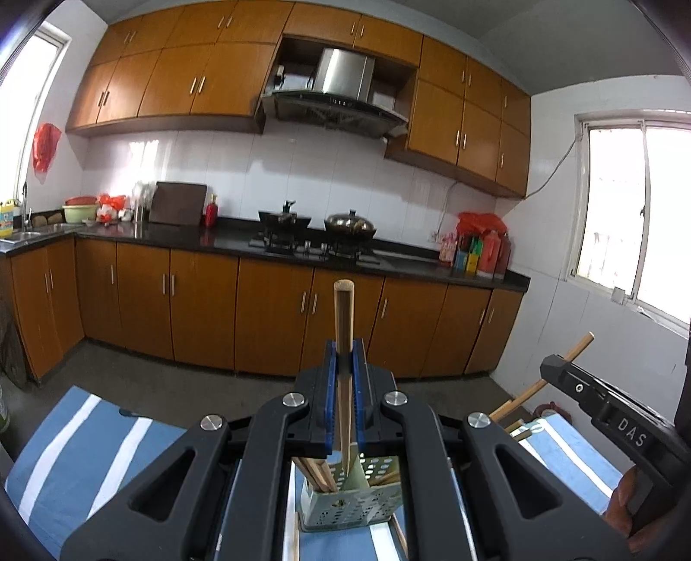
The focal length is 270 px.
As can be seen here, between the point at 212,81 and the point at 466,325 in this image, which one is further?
the point at 466,325

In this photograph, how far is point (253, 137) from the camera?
1.571m

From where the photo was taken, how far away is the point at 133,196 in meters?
1.366

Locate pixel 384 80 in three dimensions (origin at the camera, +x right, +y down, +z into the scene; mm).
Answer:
(297, -1505, 1580)

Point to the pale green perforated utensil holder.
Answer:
[351,509]

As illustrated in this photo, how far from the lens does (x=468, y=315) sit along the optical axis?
161.3 centimetres

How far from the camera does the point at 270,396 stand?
1329mm

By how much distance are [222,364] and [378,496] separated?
1.391m

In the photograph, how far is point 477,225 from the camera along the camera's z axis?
185.7 centimetres

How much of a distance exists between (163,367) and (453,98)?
2.544m

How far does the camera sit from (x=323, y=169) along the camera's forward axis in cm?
173.4

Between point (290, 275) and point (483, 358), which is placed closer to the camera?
point (290, 275)

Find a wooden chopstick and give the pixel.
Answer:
[343, 318]

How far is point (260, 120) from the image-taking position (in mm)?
1399

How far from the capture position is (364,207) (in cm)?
186.3

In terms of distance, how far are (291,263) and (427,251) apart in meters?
1.187

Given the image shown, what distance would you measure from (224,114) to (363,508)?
1.683m

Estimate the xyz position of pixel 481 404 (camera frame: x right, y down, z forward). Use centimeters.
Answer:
(94.2, 85.4, 151.5)

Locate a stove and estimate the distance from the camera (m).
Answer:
[316,252], 1.435 m
